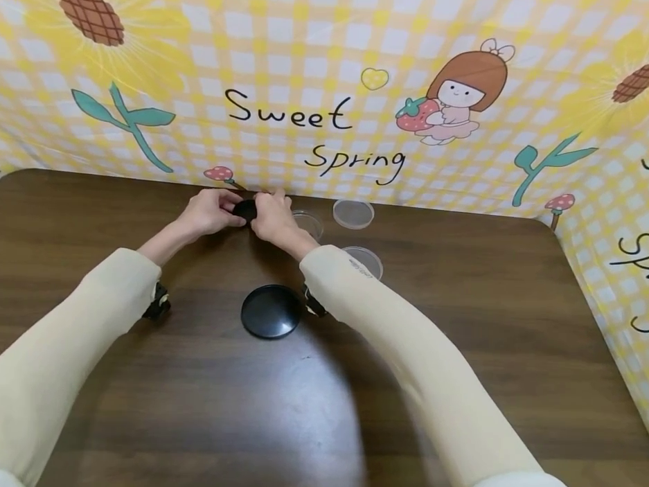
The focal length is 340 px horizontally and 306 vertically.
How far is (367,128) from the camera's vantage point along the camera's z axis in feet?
1.507

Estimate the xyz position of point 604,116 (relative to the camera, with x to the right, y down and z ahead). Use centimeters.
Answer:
(39.0, -19.6, 46.5)

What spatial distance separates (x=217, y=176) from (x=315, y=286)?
311 millimetres

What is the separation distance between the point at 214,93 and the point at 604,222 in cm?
63.5

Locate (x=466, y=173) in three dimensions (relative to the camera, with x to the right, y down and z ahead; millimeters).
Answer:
(233, -127, 553)

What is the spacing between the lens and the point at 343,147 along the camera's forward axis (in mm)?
495

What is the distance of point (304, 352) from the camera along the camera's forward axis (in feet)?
1.531

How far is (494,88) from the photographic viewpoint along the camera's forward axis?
0.409 m

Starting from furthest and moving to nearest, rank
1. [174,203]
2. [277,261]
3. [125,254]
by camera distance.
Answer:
[174,203] > [277,261] > [125,254]

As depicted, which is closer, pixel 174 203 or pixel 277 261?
pixel 277 261

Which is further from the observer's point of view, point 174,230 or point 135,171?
point 135,171

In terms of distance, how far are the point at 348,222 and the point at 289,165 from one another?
0.504 ft

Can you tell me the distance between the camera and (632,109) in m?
0.459

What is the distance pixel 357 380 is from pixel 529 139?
1.496ft

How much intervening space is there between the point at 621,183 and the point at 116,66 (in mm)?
736

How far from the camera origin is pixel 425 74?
393 mm

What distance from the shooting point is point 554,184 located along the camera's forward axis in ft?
1.941

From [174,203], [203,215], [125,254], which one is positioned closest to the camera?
[125,254]

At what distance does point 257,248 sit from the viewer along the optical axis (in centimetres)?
54.8

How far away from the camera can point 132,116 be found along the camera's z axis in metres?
0.461

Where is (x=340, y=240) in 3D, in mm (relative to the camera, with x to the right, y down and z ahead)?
(27, -6, 582)

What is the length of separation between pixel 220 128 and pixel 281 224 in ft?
0.544

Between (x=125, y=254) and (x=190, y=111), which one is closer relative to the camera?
(x=125, y=254)
